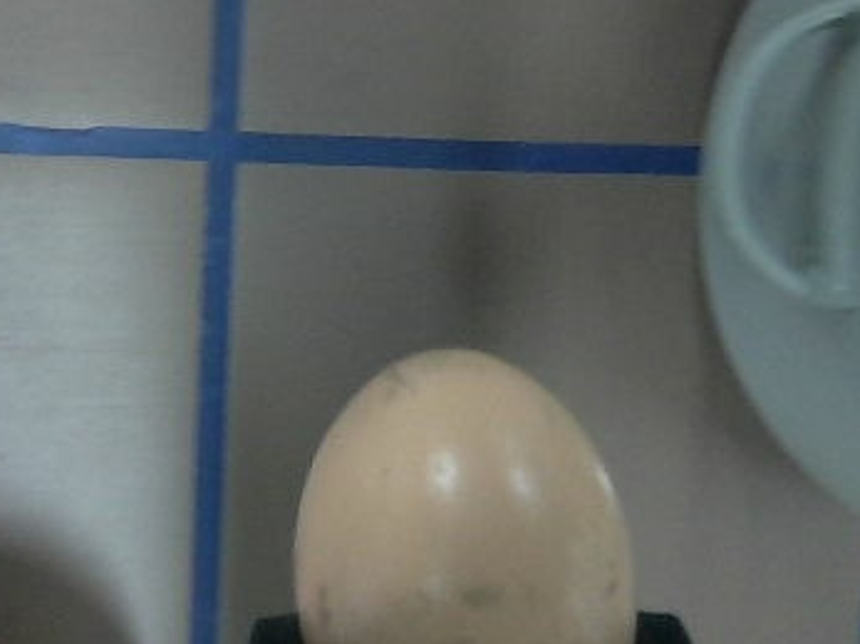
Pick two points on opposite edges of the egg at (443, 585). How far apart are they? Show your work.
Real size ≈ 4.3 cm
Opposite edges: (296, 585), (630, 585)
Size in the image = 630 - 296 = 334 px
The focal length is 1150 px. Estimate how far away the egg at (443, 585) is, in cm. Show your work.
Depth = focal length · real size / size in the image = 1150 · 4.3 / 334 = 14.8 cm
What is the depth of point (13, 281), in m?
0.37
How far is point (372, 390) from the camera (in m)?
0.16
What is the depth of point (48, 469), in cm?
38.1
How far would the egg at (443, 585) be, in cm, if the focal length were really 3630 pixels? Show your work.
Depth = focal length · real size / size in the image = 3630 · 4.3 / 334 = 46.7 cm
